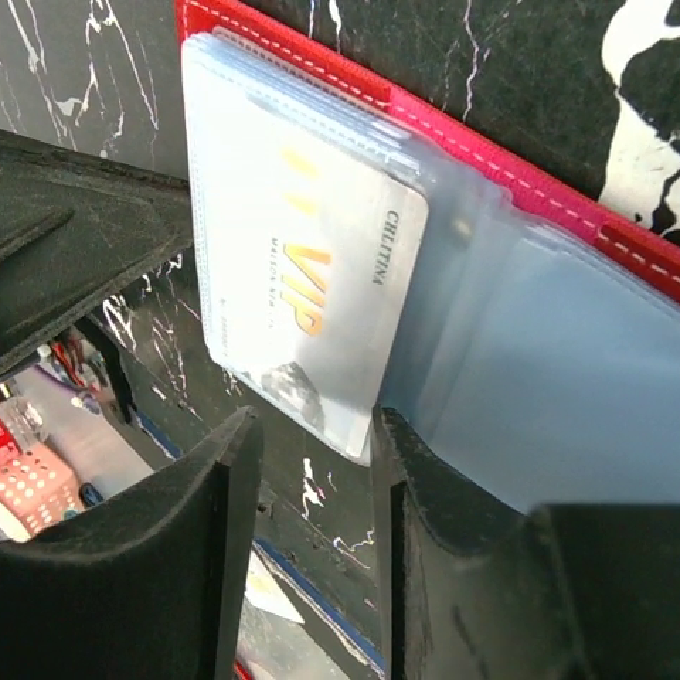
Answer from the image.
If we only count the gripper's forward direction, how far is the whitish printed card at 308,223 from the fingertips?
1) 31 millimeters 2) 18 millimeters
2
